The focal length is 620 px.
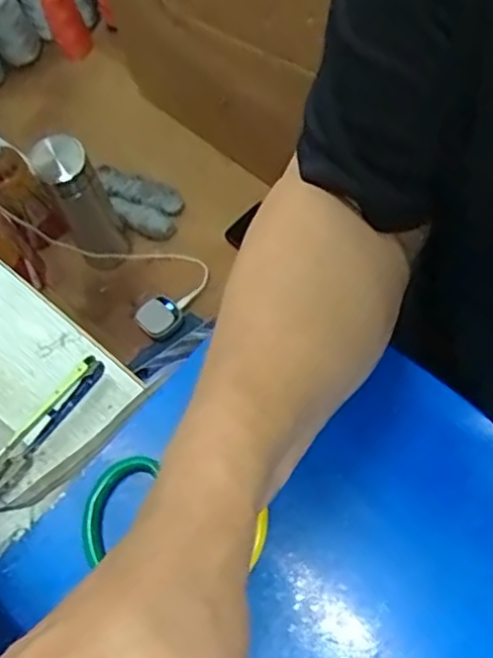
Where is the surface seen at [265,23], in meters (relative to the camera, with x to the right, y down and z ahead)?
(0.021, -0.304, 0.679)

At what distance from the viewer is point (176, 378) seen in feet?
1.372

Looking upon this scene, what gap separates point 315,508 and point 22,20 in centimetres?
92.9

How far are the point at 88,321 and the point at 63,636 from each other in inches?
28.97

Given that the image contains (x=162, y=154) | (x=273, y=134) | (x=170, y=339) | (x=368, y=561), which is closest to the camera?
(x=368, y=561)

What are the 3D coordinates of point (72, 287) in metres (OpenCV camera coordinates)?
(-0.256, -0.056, 0.957)

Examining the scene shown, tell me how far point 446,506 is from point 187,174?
750mm

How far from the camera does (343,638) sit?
0.352 metres

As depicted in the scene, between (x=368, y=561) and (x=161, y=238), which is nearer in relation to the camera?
(x=368, y=561)

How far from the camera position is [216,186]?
1016mm

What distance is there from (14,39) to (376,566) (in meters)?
0.933

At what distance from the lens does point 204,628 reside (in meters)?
0.185

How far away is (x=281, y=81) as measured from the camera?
0.789m

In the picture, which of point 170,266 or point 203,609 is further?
point 170,266

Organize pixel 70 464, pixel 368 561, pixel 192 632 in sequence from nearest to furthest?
pixel 192 632 < pixel 368 561 < pixel 70 464

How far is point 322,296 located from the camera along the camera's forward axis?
0.296 metres

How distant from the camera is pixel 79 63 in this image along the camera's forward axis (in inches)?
41.98

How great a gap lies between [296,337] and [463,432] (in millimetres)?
181

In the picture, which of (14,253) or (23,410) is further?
(14,253)

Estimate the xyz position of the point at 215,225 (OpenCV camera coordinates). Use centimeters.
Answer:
(-4.7, -15.9, 102.5)

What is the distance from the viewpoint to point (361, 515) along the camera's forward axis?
376 millimetres

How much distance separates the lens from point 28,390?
447 mm

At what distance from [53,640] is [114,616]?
0.068 feet
